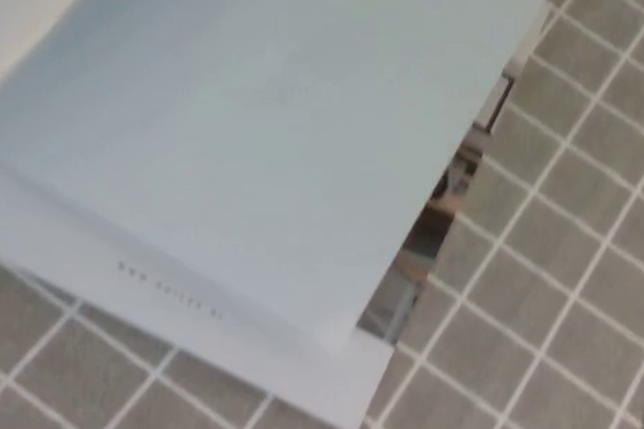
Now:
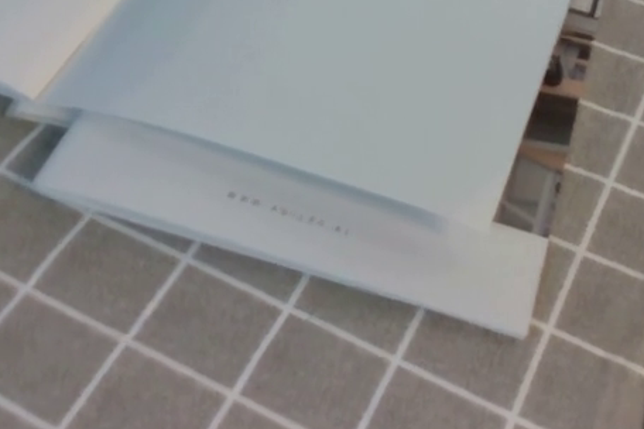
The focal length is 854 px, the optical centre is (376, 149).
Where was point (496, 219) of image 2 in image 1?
[357, 325]
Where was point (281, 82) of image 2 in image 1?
[191, 162]
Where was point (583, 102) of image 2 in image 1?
[459, 216]
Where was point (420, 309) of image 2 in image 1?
[269, 395]
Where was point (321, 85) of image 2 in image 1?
[227, 173]
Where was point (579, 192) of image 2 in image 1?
[433, 304]
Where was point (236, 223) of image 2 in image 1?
[124, 290]
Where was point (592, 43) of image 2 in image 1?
[481, 158]
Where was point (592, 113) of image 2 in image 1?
[463, 229]
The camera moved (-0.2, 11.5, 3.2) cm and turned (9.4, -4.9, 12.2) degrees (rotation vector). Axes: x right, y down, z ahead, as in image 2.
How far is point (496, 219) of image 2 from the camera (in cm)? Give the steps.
In image 1: (357, 325)
Lens distortion: small
Corrected for the turn = (357, 325) rotated by (-9.4, 4.9, -12.2) degrees = (486, 470)
Parallax in y = 470 - 219 = 251 px
Pixels from centre = 470 - 149 = 321 px
Depth = (focal length × move down - pixels from centre × move ahead) / parallax = (854 × 11.5 - 321 × 3.2) / 251 = (9821 - 1027.2) / 251 = 8793.8 / 251 = 35.0 cm
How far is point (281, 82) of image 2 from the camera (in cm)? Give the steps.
In image 1: (191, 162)
Lens distortion: small
Corrected for the turn = (191, 162) rotated by (-9.4, 4.9, -12.2) degrees = (285, 333)
Parallax in y = 333 - 82 = 251 px
Pixels from centre = 333 - 149 = 184 px
Depth = (focal length × move down - pixels from centre × move ahead) / parallax = (854 × 11.5 - 184 × 3.2) / 251 = (9821 - 588.8) / 251 = 9232.2 / 251 = 36.8 cm
